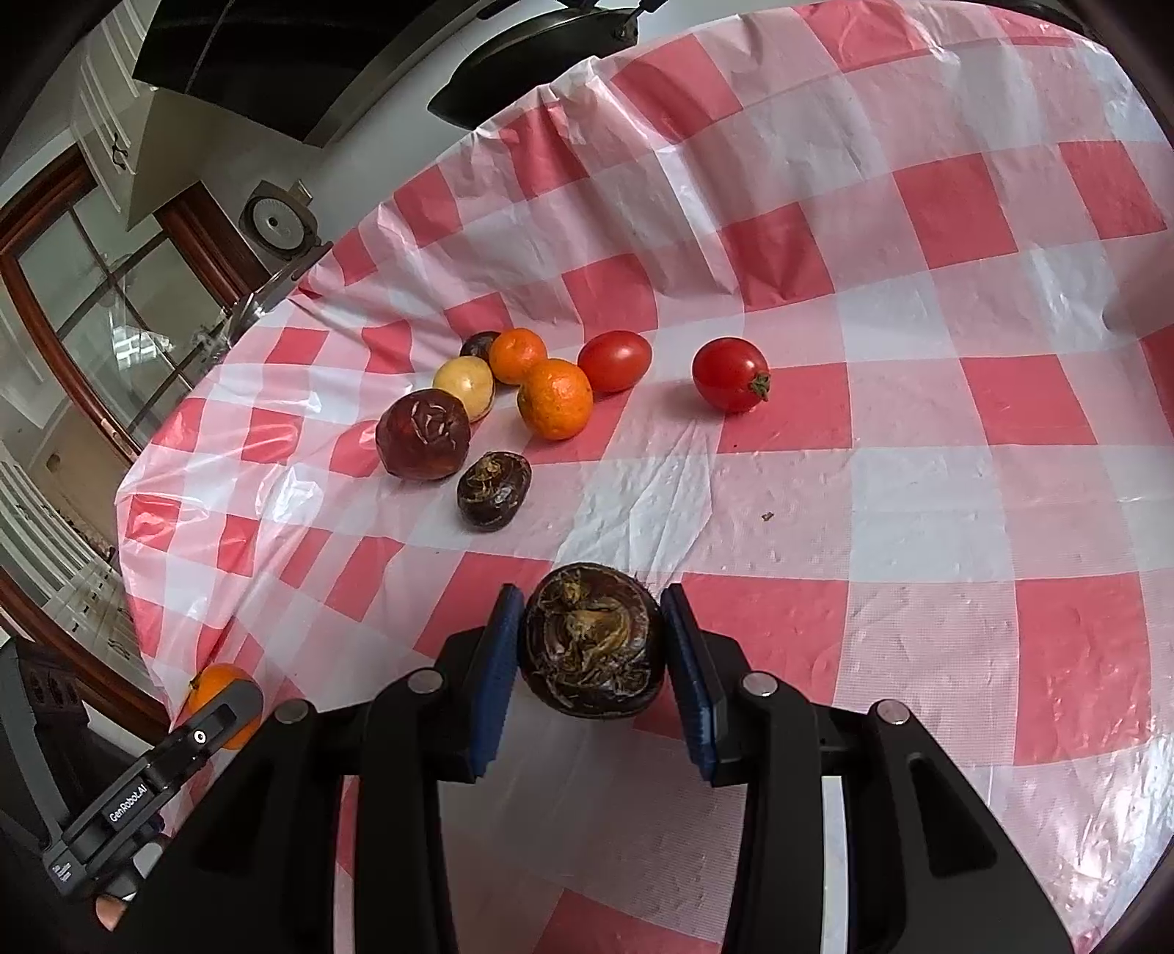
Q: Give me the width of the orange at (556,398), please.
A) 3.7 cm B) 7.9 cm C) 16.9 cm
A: A
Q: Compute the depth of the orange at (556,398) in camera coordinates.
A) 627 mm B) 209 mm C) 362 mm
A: B
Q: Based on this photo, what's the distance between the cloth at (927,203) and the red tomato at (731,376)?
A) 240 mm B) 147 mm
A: B
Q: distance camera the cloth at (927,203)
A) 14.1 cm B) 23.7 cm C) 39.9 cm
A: A
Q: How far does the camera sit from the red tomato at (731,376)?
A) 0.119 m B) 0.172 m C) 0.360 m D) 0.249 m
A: B
